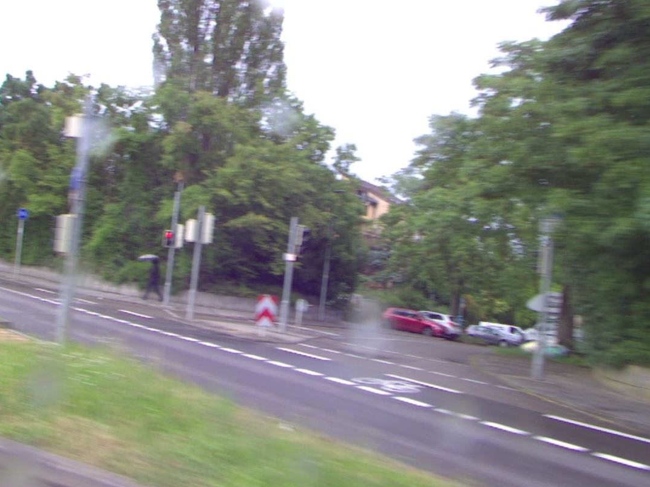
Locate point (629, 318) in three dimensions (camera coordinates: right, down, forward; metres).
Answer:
(6.27, 1.52, 13.19)

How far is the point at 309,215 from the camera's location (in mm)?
25661

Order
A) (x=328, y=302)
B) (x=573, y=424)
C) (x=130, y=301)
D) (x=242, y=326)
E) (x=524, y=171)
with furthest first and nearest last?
(x=328, y=302) → (x=130, y=301) → (x=242, y=326) → (x=524, y=171) → (x=573, y=424)

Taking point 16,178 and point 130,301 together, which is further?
point 16,178

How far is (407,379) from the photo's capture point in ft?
38.3

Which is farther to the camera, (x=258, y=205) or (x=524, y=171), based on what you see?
(x=258, y=205)

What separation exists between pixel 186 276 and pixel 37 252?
8.47 meters

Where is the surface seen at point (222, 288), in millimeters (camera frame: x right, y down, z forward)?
(-4374, 1863, 24996)

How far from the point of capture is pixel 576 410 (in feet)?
35.2

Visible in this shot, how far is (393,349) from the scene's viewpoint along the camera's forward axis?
1837 cm

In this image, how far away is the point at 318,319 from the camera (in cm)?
2862

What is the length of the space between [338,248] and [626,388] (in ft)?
54.1

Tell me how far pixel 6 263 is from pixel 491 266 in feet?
91.8

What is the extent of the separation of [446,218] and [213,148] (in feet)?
47.3

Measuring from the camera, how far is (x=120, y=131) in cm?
2495

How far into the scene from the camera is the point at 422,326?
36.0 metres

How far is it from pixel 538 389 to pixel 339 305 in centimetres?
1802

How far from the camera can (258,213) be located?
82.8ft

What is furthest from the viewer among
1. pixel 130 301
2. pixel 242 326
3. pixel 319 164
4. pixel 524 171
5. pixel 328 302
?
pixel 319 164

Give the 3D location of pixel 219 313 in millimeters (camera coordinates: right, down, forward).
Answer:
(-4202, 2666, 23284)

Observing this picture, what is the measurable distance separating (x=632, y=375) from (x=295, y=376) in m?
7.76

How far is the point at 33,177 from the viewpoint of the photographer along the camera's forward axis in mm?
26615

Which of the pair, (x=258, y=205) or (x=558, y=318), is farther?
(x=258, y=205)
